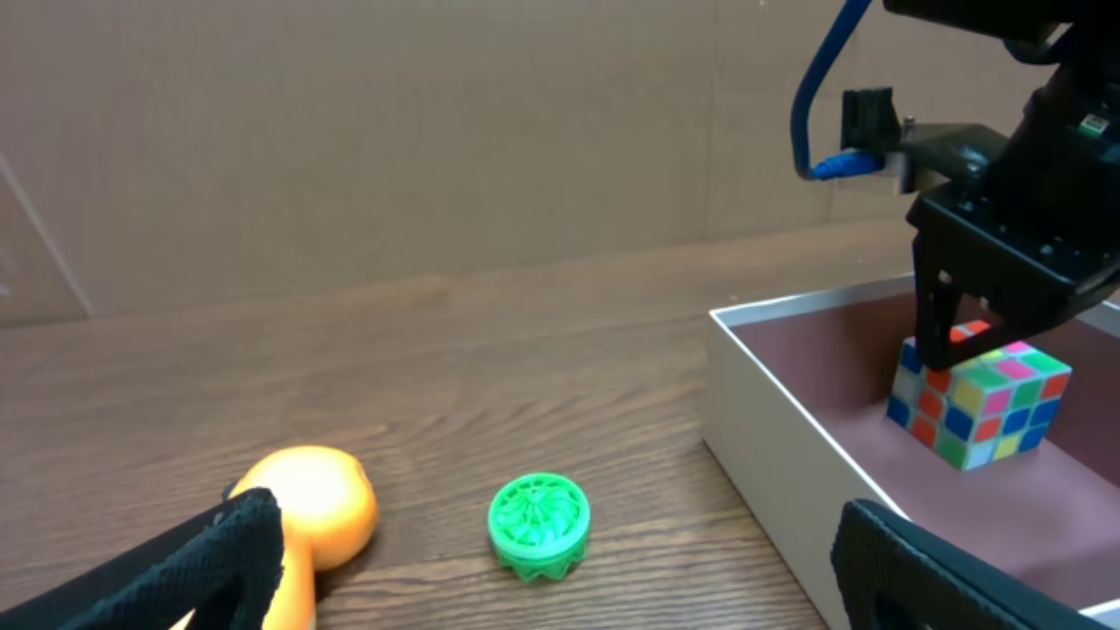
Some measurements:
The width across the green round cap works out to 1.9 in.
Between the box at (802, 438) and the cube, the one lying at greater depth is the cube.
The camera sees the orange toy at (312, 475) at a depth of 10.7 in.
In this image, the depth of the green round cap is roughly 11.2 in.
